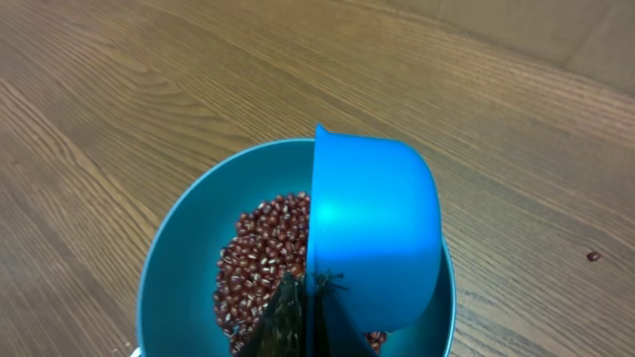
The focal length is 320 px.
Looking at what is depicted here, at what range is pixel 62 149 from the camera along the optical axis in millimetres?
357

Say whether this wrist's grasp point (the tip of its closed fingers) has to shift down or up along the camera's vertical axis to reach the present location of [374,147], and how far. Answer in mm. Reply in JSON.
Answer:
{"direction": "up", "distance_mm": 46}

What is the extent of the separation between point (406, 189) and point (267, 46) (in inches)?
13.55

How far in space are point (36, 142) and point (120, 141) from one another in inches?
4.19

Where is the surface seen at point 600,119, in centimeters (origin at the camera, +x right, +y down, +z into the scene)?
(27.0, -5.4, 30.1)

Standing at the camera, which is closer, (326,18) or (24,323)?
(24,323)

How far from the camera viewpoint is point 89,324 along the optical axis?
26.9cm

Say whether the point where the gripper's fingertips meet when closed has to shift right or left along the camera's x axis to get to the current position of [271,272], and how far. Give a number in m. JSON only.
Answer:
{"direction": "left", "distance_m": 0.029}

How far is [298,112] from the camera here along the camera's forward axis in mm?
344

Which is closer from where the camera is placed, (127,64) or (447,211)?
(447,211)

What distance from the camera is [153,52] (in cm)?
41.3

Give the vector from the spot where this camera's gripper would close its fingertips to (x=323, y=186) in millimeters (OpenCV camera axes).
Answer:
(3, -32, 8)

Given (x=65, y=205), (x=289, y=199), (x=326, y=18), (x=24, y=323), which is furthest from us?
(x=326, y=18)

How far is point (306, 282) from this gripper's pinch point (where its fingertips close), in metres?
0.01

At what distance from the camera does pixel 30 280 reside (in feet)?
0.96

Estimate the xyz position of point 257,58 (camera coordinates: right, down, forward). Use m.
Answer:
(-0.069, -0.143, 0.387)

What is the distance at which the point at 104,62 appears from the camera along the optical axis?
413mm

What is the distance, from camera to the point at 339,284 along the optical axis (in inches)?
3.93

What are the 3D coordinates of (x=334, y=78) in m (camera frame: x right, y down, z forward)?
(0.023, -0.110, 0.360)

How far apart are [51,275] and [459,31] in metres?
0.49

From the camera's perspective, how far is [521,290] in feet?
0.80

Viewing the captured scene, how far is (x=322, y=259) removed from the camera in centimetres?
9.8

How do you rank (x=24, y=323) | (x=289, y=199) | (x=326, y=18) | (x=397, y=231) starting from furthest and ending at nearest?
(x=326, y=18) > (x=24, y=323) > (x=289, y=199) > (x=397, y=231)

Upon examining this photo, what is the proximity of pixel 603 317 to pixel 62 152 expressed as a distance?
523 mm

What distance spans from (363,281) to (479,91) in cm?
30.3

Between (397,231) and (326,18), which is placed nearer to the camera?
(397,231)

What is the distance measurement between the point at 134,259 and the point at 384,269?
0.886 feet
